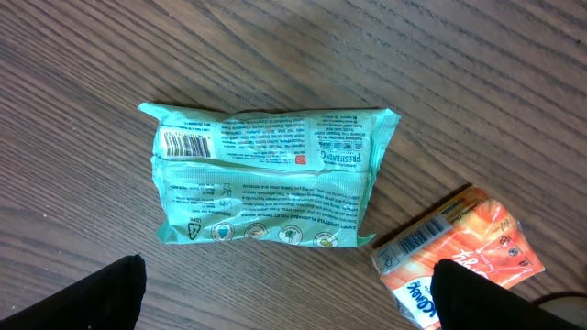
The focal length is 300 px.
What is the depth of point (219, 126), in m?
0.146
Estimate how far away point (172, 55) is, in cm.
15.7
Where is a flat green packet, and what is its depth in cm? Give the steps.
Location: (266, 179)
Opposite edges: (152, 173), (375, 179)
Size in the image = sqrt((375 - 152)**2 + (179 - 173)**2) = 223 px
Real size ~ 11.8 cm
Distance from the camera = focal length * real size / size in the image = 300 * 11.8 / 223 = 15.9 cm
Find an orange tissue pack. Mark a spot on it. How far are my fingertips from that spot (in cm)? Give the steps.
Where the fingertips would meet: pixel (290, 272), depth ~ 9.5 cm
Orange tissue pack: pixel (459, 252), depth ~ 15.9 cm
Ahead = object depth - fingertip depth = 15.9 - 9.5 = 6.4 cm
Right of the fingertips ~ 9.1 cm
Down from the fingertips ~ 1.3 cm
Distance = sqrt(ahead**2 + right**2 + down**2) = sqrt(6.4**2 + 9.1**2 + 1.3**2) = 11.2 cm
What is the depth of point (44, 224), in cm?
19.1
